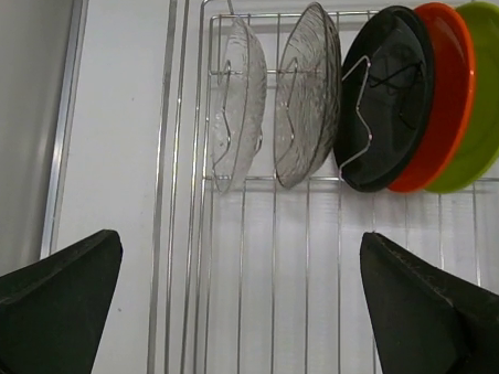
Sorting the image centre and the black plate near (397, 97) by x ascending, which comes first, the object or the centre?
the centre

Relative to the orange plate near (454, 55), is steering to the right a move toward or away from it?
toward

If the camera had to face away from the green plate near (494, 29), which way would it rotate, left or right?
left

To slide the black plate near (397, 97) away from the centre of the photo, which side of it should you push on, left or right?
left

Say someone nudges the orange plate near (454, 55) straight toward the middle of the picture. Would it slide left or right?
left

